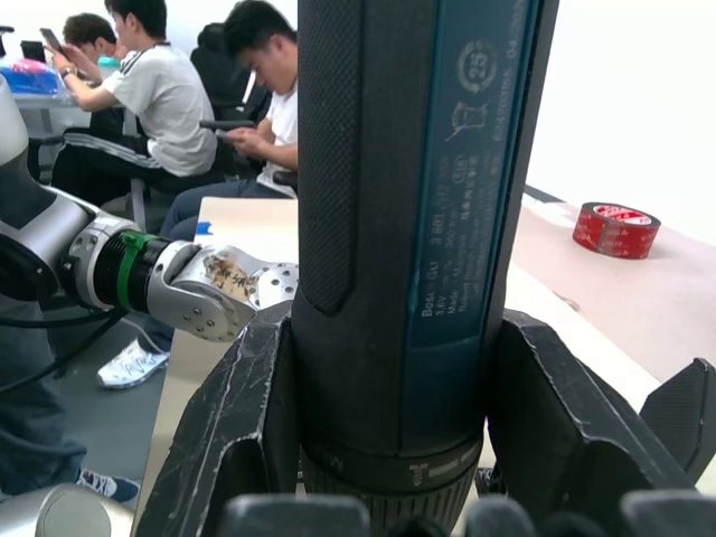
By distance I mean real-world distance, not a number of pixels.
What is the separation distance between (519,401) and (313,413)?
3.4 cm

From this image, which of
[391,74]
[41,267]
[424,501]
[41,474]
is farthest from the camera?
[41,474]

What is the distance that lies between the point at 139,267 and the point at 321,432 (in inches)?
10.11

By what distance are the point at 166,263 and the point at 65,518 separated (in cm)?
20.9

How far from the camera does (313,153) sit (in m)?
0.06

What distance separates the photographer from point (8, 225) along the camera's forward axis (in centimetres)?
26.6

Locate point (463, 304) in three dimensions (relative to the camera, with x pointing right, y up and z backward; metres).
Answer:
(0.015, -0.006, -0.065)

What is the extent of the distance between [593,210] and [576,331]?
0.29 m

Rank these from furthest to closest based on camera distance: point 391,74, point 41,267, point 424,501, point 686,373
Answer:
point 41,267, point 686,373, point 424,501, point 391,74

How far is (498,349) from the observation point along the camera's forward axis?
7.8 centimetres

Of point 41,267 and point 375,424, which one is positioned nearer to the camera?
point 375,424

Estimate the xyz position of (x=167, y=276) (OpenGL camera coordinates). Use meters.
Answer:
(-0.128, -0.009, -0.288)

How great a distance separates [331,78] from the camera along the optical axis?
57 millimetres

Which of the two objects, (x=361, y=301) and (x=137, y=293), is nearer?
(x=361, y=301)

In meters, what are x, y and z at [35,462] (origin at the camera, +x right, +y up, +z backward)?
(-0.643, -0.392, -0.851)

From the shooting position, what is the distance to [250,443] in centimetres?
5.7

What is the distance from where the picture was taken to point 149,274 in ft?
0.95

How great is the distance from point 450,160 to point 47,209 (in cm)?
31.6

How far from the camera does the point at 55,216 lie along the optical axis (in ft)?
0.94

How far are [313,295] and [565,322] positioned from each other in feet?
1.40

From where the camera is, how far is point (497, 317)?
7.2cm

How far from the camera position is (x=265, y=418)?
59 millimetres
